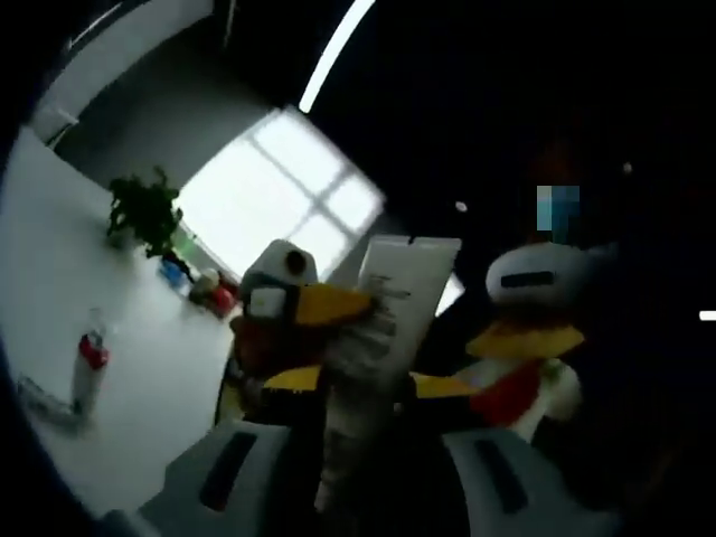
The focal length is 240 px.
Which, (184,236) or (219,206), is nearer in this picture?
(184,236)

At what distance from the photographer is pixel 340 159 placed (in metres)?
2.60

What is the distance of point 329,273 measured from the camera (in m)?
2.55

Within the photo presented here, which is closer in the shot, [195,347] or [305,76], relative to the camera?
[195,347]

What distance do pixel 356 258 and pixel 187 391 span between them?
2.37 meters

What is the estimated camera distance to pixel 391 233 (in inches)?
113.69

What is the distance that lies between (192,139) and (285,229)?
5.018 ft

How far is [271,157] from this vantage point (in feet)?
7.35

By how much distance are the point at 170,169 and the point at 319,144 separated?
1727mm

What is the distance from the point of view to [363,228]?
2728mm

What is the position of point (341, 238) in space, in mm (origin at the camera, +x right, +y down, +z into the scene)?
(-242, -315, 2614)

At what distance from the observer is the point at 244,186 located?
2.13 meters

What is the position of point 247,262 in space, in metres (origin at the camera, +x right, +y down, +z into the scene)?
(-1.155, -0.050, 2.176)

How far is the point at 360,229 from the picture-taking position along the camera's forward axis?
106.97 inches

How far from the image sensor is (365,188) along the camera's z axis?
8.978 ft

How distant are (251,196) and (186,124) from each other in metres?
1.25

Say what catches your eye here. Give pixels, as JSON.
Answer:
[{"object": "white table", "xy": [157, 392]}]

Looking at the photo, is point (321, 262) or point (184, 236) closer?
point (184, 236)
